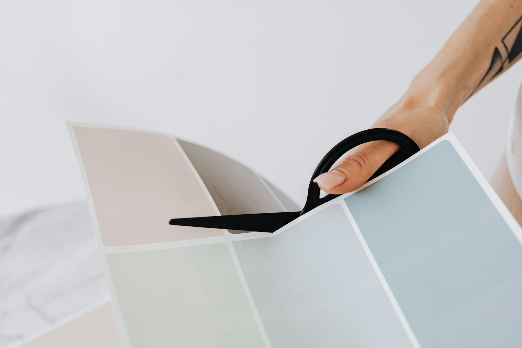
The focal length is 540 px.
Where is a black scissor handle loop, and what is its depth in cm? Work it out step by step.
Pixel: (352, 144)
Endpoints: (300, 212), (405, 134)
Apparent size = sqrt((405 - 300)**2 + (212 - 134)**2) = 131 px
True size ~ 9.9 cm
Distance from the camera = focal length * true size / apparent size = 540 * 9.9 / 131 = 40.8 cm
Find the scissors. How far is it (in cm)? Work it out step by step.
Pixel: (313, 188)
Endpoints: (170, 224), (408, 138)
Apparent size = sqrt((408 - 170)**2 + (224 - 138)**2) = 253 px
True size ~ 19.4 cm
Distance from the camera = focal length * true size / apparent size = 540 * 19.4 / 253 = 41.4 cm
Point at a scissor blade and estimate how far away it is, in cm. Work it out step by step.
Pixel: (241, 221)
Endpoints: (168, 223), (298, 215)
Apparent size = sqrt((298 - 168)**2 + (223 - 215)**2) = 130 px
True size ~ 10.1 cm
Distance from the camera = focal length * true size / apparent size = 540 * 10.1 / 130 = 42.0 cm
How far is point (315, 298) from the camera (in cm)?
39.5
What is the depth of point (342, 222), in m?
0.397
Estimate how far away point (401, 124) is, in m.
0.473
